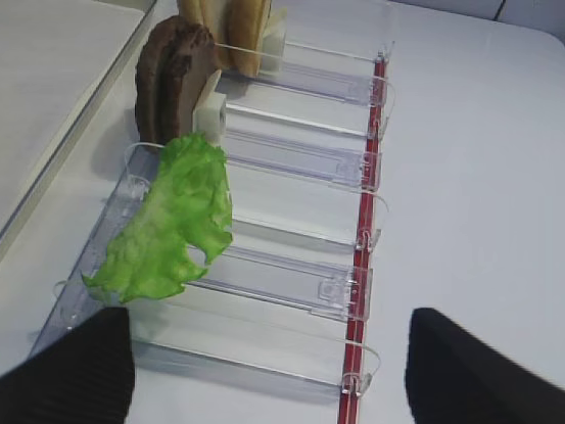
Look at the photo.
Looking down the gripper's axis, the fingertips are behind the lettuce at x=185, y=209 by 14.7 centimeters.
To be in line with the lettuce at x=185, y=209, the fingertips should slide 4.6 centimeters left.
